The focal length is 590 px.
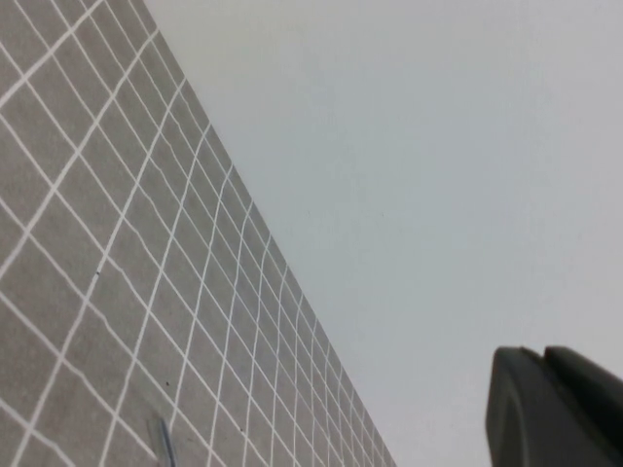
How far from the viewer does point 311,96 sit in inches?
21.09

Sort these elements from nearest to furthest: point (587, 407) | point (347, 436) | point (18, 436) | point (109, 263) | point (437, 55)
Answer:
1. point (587, 407)
2. point (18, 436)
3. point (109, 263)
4. point (437, 55)
5. point (347, 436)

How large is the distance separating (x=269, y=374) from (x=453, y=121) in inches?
11.39

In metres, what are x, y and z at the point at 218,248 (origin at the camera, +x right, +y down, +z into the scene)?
(-0.075, 0.006, 0.491)

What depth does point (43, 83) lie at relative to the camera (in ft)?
1.049

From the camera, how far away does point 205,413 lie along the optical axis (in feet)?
1.314

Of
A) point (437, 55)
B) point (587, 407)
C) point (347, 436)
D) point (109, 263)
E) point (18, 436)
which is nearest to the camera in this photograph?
point (587, 407)

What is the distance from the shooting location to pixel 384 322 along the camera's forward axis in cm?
72.2

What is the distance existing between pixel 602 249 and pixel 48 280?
1.899 ft

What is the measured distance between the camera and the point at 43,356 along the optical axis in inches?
10.64

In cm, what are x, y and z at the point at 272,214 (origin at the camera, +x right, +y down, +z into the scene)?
(-3.8, -2.8, 61.7)

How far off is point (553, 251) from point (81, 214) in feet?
1.695

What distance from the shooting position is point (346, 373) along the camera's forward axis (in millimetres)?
777

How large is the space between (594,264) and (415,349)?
0.766 ft

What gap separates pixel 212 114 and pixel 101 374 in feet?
0.997

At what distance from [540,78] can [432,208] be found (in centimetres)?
16.1

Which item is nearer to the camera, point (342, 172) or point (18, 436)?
point (18, 436)

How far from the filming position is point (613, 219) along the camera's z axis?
62.4cm

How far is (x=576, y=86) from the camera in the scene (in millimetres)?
533

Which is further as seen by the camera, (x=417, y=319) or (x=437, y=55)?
(x=417, y=319)

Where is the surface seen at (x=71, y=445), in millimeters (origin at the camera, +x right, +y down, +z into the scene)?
(-109, 94, 273)

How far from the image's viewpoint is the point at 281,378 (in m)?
0.555

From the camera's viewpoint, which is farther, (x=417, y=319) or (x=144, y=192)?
(x=417, y=319)
